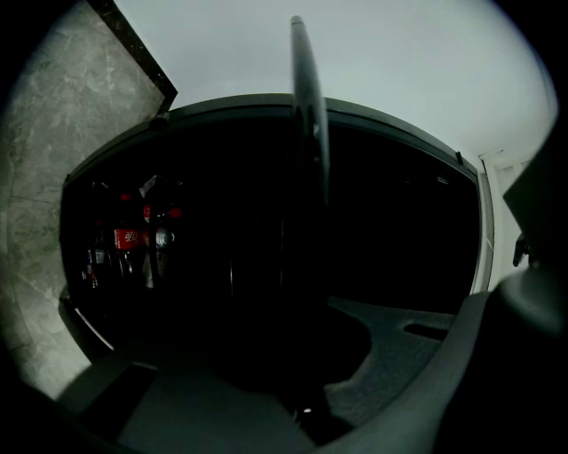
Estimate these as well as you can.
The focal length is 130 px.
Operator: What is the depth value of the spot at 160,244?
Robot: Approx. 25.6 cm.
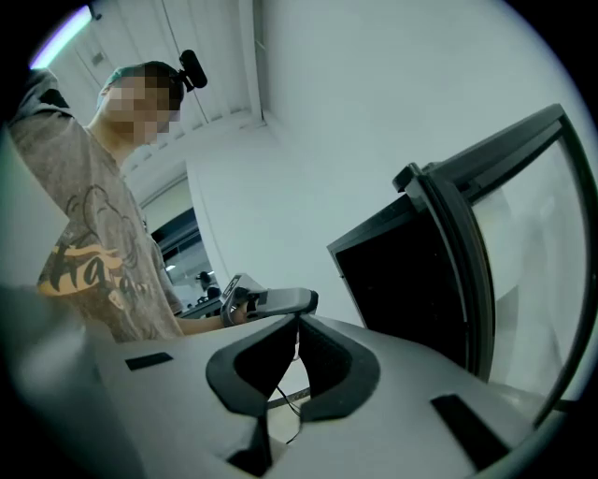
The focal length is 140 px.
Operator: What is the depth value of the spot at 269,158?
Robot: Approx. 123.2 cm.
